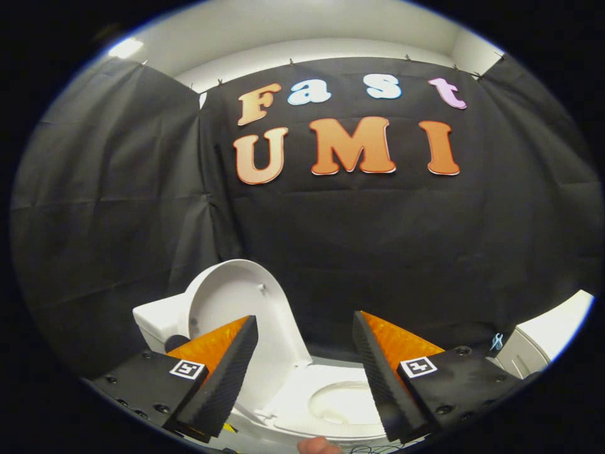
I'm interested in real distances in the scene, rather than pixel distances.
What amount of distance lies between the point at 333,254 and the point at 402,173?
548 mm

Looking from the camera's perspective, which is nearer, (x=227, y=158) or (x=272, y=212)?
(x=272, y=212)

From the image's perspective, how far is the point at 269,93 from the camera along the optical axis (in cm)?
105.9

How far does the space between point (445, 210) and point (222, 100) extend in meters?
1.68

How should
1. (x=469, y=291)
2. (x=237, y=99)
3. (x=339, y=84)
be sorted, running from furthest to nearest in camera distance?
(x=237, y=99)
(x=339, y=84)
(x=469, y=291)

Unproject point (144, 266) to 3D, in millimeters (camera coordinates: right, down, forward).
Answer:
(-782, 211, 781)

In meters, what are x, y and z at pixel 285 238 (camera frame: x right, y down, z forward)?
(-0.086, 0.068, 1.052)

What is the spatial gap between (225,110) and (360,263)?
4.755 feet

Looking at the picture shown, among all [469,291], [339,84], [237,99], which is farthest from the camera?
[237,99]

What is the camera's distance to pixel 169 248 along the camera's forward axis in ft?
3.02

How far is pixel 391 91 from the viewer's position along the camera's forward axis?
80.7cm

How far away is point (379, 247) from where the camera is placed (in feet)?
2.90

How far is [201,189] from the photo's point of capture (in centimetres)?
113.9

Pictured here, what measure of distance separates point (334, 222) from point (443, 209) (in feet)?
1.72

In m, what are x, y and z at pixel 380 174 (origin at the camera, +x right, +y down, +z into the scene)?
(0.355, -0.275, 0.868)

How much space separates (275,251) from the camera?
3.551ft

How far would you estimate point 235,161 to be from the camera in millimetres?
1146

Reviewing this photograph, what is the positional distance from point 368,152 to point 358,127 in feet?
0.54

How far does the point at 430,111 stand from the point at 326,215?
86.5 cm

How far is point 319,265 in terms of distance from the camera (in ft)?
3.25

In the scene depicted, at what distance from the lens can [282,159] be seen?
1029 mm

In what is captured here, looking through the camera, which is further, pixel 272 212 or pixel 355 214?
pixel 272 212

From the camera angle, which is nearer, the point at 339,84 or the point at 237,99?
the point at 339,84
